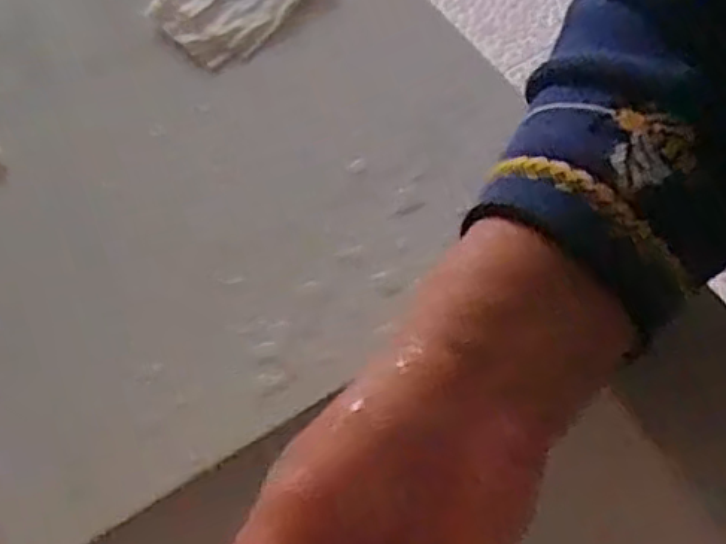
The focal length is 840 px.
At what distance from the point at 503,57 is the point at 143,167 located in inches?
47.54

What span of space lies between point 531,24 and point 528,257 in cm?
138.5

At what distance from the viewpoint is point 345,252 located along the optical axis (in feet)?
1.385

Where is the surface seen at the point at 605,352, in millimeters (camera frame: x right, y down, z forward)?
(76, 25, 267)

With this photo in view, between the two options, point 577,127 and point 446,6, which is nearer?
point 577,127

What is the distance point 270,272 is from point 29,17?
248mm

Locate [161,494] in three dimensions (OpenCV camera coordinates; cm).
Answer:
(-8.7, 9.6, 37.6)

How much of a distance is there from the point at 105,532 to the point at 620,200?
0.255 m

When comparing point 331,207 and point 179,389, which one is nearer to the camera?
point 179,389

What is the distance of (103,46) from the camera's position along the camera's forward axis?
0.496 metres

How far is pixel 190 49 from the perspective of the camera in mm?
490

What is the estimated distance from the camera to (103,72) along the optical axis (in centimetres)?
48.5

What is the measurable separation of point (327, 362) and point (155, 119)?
0.183 m

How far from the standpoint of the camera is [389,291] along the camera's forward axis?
0.410 meters

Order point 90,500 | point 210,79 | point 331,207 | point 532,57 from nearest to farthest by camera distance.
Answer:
1. point 90,500
2. point 331,207
3. point 210,79
4. point 532,57

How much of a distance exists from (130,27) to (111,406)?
23.9 cm

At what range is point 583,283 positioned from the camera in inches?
10.59

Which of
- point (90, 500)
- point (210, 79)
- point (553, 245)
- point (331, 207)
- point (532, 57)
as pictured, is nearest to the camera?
point (553, 245)

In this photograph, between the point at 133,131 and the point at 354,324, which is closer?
the point at 354,324

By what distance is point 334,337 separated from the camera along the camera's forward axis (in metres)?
0.397

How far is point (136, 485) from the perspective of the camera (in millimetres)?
378

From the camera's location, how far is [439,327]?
0.253 metres

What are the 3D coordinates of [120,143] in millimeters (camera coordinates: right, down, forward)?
(-135, -72, 464)
